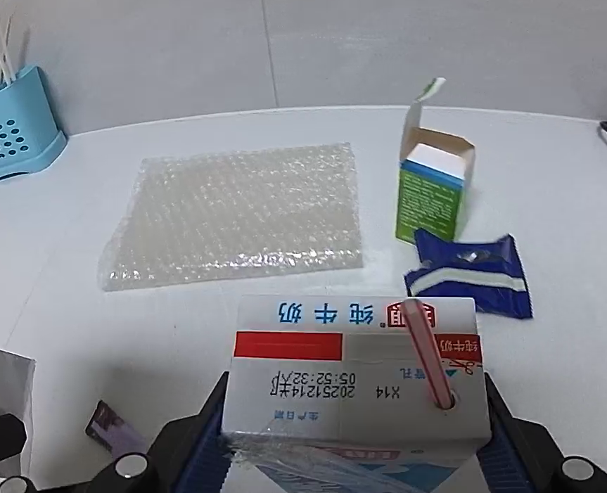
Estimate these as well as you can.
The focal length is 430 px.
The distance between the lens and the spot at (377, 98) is 19.1 inches.
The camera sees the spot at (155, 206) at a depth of 16.1 inches.
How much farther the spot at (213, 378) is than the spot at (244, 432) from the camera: 7.1 inches.
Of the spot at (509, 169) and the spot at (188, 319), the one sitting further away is the spot at (509, 169).
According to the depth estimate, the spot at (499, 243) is 11.1 inches from the camera.
